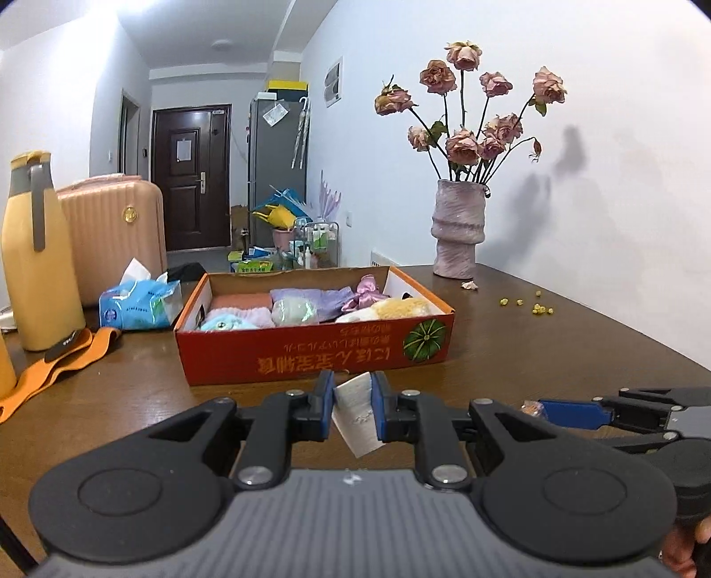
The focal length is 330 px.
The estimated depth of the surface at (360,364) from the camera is 38.6 centimetres.
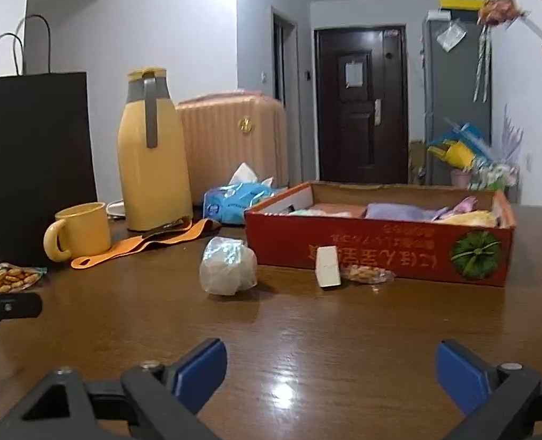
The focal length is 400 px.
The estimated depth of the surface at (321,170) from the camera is 519.8 centimetres.
